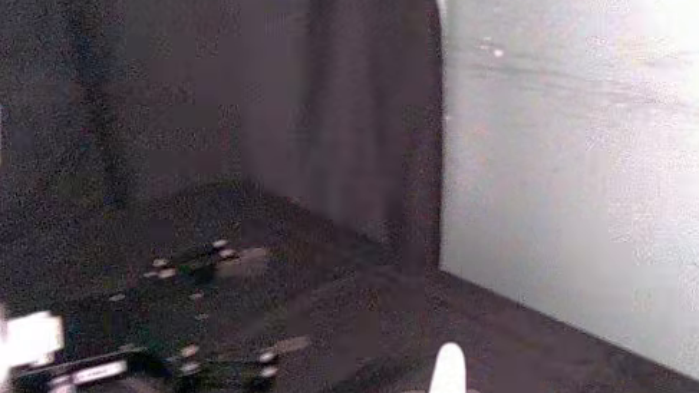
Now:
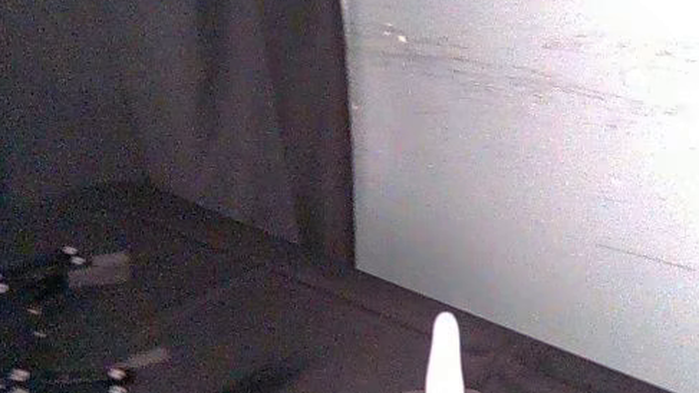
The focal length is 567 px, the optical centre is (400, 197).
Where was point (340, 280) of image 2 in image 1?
[442, 284]
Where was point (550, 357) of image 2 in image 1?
[654, 371]
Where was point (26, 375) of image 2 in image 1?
[193, 351]
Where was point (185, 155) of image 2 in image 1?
[288, 158]
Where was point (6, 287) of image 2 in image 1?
[171, 273]
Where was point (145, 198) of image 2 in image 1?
[253, 197]
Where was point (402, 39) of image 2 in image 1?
[499, 53]
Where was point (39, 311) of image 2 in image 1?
[197, 296]
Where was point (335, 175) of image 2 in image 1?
[425, 182]
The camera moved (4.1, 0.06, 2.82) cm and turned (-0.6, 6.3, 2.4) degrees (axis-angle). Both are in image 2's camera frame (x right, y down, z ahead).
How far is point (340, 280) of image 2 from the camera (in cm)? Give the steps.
Match in image 1: (442, 284)
Lens distortion: small
Without the rotation = (442, 284) rotated by (0.6, -6.3, -2.4) degrees = (383, 277)
Shift in x = 383 - 340 = 43 px
Pixels from centre = 383 - 400 = -17 px
Depth = (focal length * move right - pixels from centre * move ahead) / shift = (567 * 4.1 - (-17) * 2.82) / 43 = (2324.7 - (-47.94)) / 43 = 2372.64 / 43 = 55.2 cm
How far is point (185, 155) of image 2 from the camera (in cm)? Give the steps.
Match in image 1: (288, 158)
Lens distortion: small
Without the rotation = (288, 158) rotated by (0.6, -6.3, -2.4) degrees = (220, 157)
Shift in x = 220 - 185 = 35 px
Pixels from centre = 220 - 400 = -180 px
Depth = (focal length * move right - pixels from centre * move ahead) / shift = (567 * 4.1 - (-180) * 2.82) / 35 = (2324.7 - (-507.6)) / 35 = 2832.3 / 35 = 80.9 cm
